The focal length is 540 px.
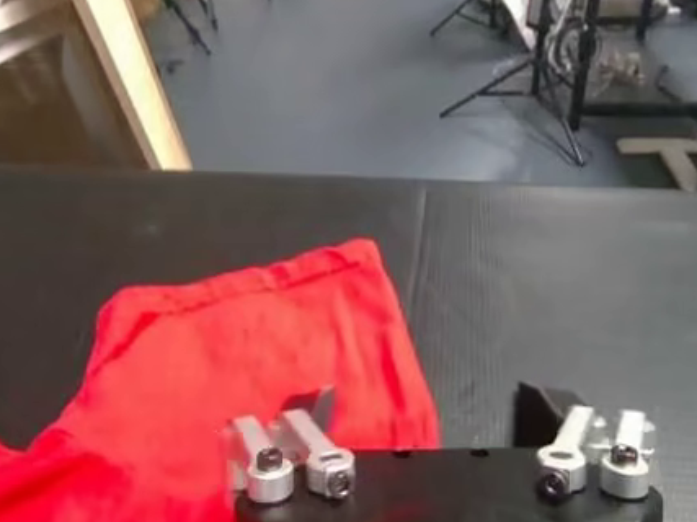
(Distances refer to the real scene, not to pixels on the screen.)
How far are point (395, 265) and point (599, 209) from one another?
0.13m

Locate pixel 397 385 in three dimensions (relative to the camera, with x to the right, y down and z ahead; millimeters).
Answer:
(22, 54, 231)

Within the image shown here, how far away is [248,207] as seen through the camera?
34.6 centimetres

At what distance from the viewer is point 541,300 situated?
0.25m

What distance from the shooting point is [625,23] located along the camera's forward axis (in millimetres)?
2721

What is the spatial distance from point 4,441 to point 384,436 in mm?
158

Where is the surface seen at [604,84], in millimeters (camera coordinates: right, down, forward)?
(1090, -753, 2189)

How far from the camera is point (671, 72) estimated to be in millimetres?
2242

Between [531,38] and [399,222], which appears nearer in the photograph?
[399,222]

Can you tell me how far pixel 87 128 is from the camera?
3.466ft

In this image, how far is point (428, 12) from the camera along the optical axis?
324.5cm

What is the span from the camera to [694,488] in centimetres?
17.7

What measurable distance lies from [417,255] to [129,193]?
205 mm

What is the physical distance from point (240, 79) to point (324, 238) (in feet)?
8.52

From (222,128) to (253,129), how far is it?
0.471ft

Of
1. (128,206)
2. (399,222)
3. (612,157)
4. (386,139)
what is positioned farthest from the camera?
(386,139)

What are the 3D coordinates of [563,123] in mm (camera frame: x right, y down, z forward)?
(808, -516, 1945)

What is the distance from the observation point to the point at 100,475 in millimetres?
234

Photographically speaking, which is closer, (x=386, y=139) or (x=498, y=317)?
(x=498, y=317)

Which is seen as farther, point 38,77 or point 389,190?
point 38,77

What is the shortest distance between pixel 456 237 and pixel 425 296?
0.162 feet

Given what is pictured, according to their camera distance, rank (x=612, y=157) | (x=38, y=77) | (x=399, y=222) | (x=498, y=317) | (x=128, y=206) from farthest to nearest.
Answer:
(x=612, y=157) > (x=38, y=77) > (x=128, y=206) > (x=399, y=222) > (x=498, y=317)

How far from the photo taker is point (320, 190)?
0.35 metres
